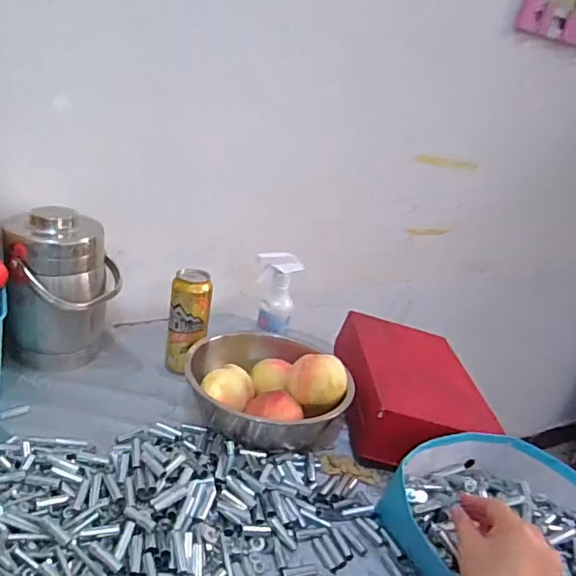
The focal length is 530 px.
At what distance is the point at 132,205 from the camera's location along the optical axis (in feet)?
3.239

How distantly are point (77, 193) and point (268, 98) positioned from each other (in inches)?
16.14

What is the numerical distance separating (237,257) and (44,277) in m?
0.440

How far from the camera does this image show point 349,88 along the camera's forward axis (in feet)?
3.727

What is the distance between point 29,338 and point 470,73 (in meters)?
1.075

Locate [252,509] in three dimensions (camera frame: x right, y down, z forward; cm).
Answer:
(-4.4, 25.6, 60.0)

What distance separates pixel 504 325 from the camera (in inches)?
86.76

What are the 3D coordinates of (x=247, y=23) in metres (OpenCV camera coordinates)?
(-0.081, -0.471, 0.985)

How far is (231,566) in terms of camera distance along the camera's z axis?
0.533 metres

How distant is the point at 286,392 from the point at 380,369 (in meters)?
0.143

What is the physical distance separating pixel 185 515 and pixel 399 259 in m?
0.966

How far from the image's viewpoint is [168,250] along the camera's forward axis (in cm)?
104.1

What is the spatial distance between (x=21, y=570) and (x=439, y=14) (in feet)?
3.889

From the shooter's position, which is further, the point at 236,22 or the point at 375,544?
the point at 236,22

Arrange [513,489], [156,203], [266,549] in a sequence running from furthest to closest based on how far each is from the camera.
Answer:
[156,203]
[513,489]
[266,549]

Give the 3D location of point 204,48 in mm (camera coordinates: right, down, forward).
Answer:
(-156, -424, 967)

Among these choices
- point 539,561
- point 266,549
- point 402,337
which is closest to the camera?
point 539,561

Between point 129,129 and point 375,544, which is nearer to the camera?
point 375,544

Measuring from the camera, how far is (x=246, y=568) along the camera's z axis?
54.0cm

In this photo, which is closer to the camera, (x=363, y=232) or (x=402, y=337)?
(x=402, y=337)

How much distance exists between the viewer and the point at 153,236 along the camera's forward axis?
1.021 metres

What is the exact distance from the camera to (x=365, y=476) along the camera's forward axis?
28.34 inches

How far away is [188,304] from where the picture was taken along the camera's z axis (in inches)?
32.41
